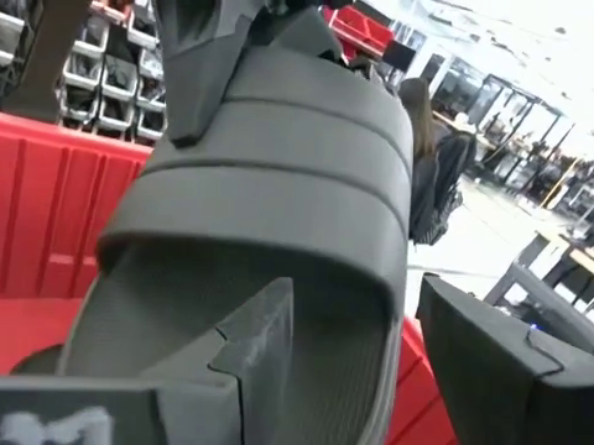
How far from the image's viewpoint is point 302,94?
5.50 inches

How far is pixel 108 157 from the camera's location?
1.286 feet

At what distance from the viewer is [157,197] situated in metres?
0.124

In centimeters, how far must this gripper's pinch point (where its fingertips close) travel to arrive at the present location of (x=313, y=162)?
4.2

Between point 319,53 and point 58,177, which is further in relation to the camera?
point 58,177

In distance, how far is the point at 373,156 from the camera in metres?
0.136

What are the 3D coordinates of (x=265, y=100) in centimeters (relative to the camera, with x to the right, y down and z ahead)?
(-1.1, -4.2, 13.8)

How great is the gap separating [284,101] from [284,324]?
0.080 metres

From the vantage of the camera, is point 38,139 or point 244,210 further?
point 38,139

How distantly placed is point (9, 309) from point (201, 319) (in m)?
0.400

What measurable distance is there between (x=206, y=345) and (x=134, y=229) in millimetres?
67

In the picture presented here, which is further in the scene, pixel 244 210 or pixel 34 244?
pixel 34 244

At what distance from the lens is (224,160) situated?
0.408ft

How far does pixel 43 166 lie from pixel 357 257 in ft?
1.189

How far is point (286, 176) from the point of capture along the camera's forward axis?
12.1 cm

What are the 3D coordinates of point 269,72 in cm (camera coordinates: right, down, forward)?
(-1.0, -5.4, 14.6)

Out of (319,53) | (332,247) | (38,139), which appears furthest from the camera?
(38,139)

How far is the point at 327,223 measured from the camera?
116mm

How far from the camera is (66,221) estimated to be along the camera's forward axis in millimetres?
411

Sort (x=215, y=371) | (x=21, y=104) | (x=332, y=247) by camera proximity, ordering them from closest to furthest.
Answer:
(x=215, y=371)
(x=332, y=247)
(x=21, y=104)

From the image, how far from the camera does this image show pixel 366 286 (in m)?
0.124

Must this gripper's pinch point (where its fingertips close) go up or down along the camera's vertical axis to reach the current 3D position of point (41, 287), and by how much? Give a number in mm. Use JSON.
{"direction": "down", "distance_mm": 52}

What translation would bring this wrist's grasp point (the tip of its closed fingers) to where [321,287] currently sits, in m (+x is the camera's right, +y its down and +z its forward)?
(-0.008, 0.002, 0.020)

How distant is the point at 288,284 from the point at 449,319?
0.038m

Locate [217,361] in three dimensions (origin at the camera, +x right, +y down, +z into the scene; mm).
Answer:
(-12, 21, 61)

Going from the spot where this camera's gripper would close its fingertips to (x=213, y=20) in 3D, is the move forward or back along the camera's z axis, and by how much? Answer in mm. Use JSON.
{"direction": "forward", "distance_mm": 34}

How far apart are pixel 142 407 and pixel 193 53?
130 millimetres
